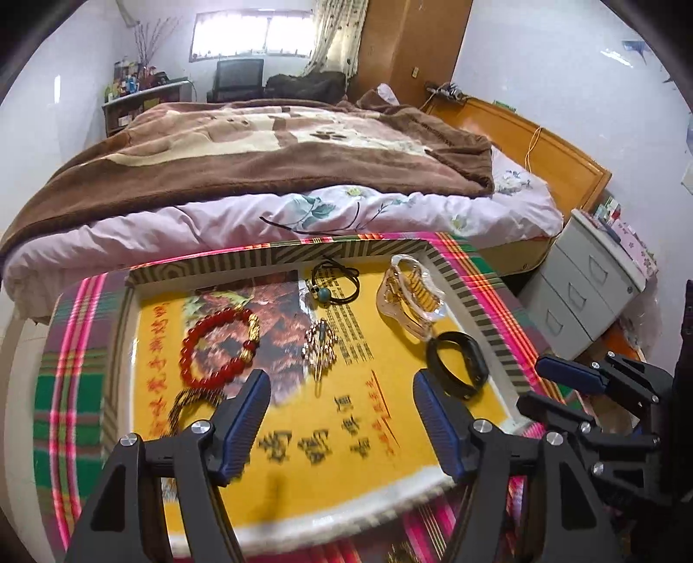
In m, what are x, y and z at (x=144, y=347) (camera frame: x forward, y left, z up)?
(0.179, 0.171, -0.038)

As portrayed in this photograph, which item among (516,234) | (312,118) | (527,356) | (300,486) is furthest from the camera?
(312,118)

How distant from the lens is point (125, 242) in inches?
13.38

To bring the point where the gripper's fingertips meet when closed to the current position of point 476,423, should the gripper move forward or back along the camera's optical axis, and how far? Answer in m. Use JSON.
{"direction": "back", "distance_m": 0.056}

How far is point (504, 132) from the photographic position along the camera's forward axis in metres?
1.126

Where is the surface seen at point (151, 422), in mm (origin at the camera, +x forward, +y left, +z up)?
(143, 140, -87)

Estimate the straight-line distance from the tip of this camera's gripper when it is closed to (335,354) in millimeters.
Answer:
81

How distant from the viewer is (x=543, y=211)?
2.565ft

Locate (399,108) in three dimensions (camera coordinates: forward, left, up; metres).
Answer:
(1.366, -0.361, 1.270)

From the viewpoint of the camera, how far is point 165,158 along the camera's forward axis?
0.506m

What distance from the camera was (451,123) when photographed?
1472 mm

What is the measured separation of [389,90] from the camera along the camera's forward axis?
1439 mm

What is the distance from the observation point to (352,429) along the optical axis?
17.3 cm

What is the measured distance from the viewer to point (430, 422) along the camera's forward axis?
0.308ft

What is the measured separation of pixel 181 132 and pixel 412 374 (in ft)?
2.871

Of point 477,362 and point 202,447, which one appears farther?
point 477,362

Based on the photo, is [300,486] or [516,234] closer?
[300,486]

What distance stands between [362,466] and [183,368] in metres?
0.148

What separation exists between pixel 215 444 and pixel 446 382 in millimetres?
180

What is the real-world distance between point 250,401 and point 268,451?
0.084m

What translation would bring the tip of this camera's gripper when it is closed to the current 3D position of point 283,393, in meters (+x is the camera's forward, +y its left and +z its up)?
(0.051, 0.043, -0.031)

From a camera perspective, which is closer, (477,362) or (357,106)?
(477,362)

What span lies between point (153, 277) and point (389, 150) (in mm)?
878

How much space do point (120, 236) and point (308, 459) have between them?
0.468 metres

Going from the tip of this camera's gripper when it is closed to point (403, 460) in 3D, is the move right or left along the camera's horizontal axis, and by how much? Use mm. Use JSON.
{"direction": "right", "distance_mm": 43}

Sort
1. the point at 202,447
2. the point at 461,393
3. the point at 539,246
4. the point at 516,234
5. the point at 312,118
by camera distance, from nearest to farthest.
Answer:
the point at 202,447, the point at 461,393, the point at 516,234, the point at 539,246, the point at 312,118

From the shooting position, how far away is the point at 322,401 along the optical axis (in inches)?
7.21
